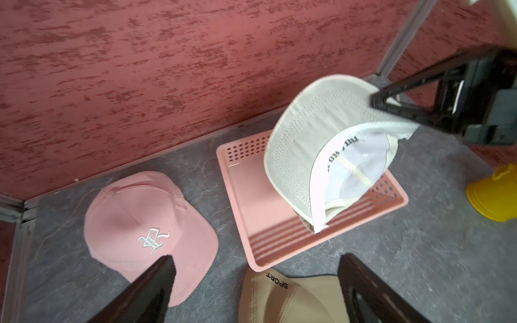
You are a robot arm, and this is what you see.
Operator: How much farther forward along the approach axis is the white cap @ <321, 156> than the fingertips? Tell me briefly.
Robot: Estimated 16.8cm.
Operator: How much farther forward along the approach axis is the pink basket @ <260, 265> than the fingertips? Tell me briefly.
Robot: Estimated 13.8cm.
Operator: How much farther forward along the approach axis is the pink cap @ <145, 218> than the fingertips? Tell me briefly.
Robot: Estimated 18.5cm.
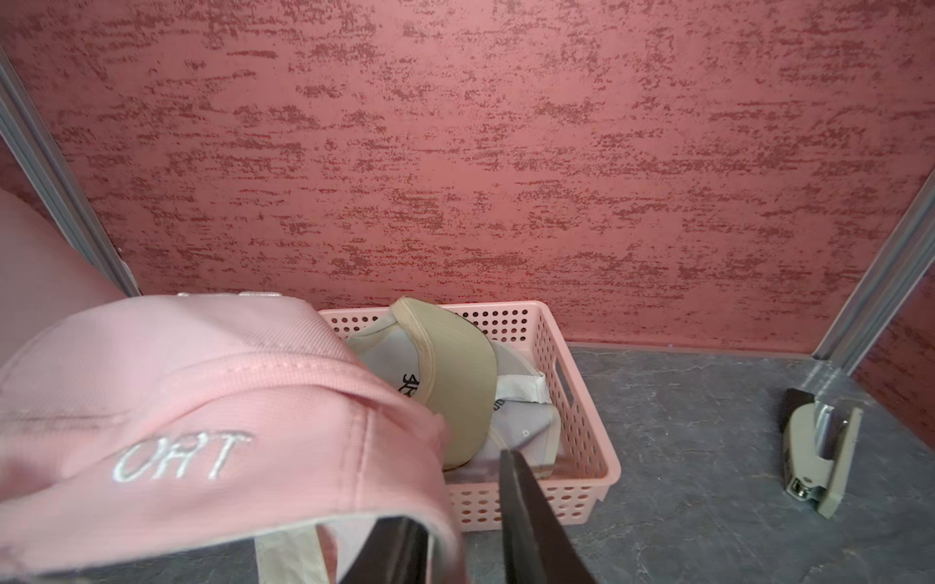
Operator: How much farther forward along the approach axis is the pink perforated plastic basket @ <582, 404> than the fingertips? Tell me briefly.
Robot: Estimated 19.0cm.
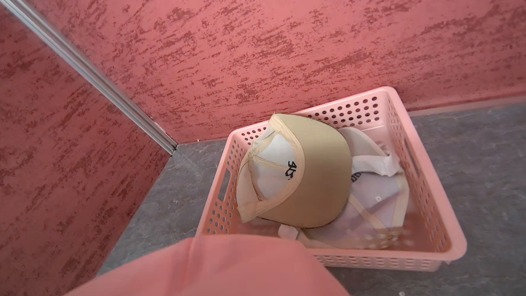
Operator: How much farther forward along the approach axis is the beige-and-white cap @ <307, 178> than the fingertips? Tell me briefly.
Robot: Estimated 22.5cm.
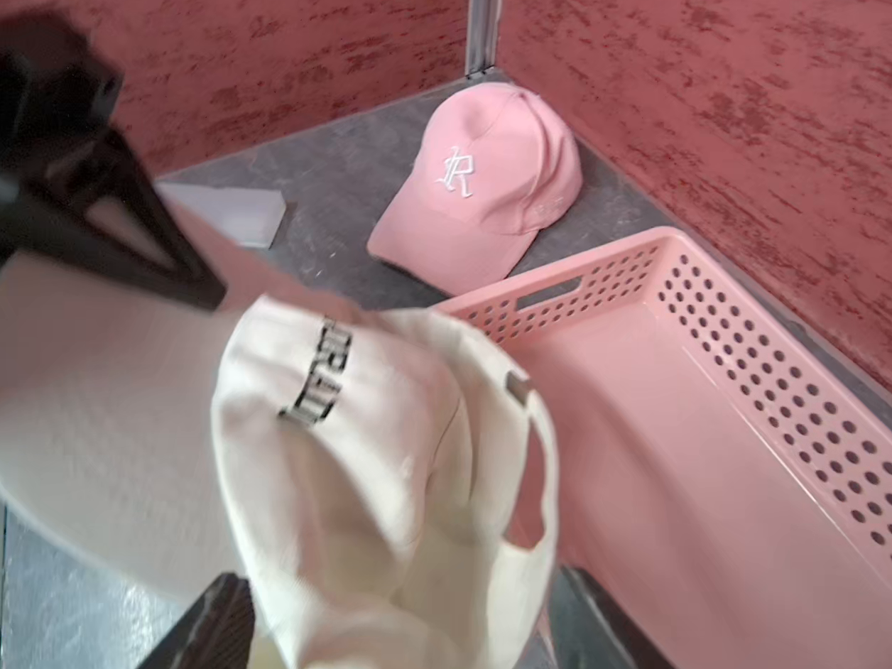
Operator: How much farther forward along the approach axis is the pink basket @ <829, 426> than the fingertips? Tell me briefly.
Robot: Estimated 21.2cm.
